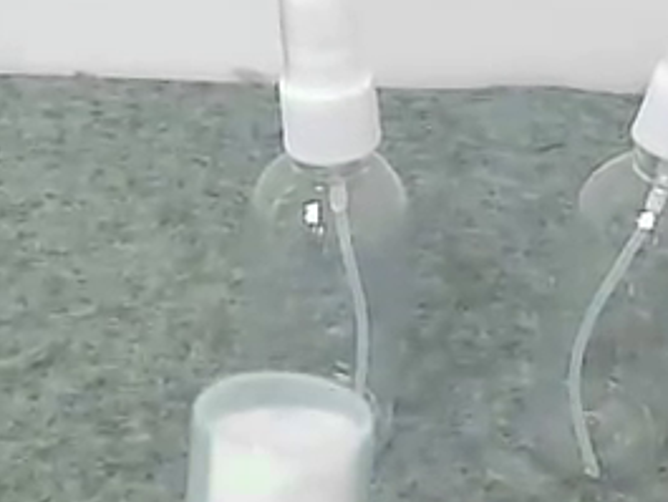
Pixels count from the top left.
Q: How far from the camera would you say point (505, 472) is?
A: 11.8in
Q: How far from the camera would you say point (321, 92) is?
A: 8.5in
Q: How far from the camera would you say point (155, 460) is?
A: 11.9in
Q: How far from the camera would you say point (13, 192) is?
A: 15.0in
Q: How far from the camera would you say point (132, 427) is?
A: 12.2in
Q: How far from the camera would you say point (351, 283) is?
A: 9.5in
